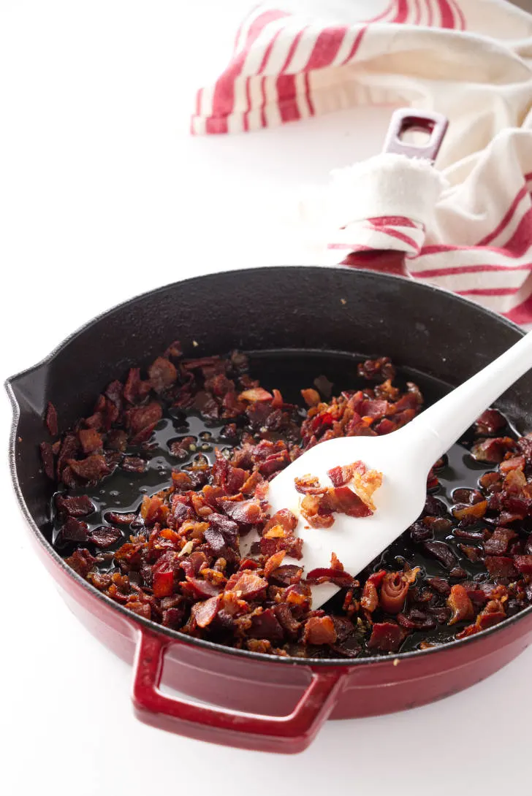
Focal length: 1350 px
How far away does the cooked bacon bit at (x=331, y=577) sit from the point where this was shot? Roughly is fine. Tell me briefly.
I'd estimate 75 centimeters.
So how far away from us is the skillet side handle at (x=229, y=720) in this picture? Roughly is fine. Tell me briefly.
61 centimeters from the camera.
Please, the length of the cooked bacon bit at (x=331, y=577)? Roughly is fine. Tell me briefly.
Maybe 3 centimeters.
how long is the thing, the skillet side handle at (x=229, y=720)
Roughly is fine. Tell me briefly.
close to 9 centimeters
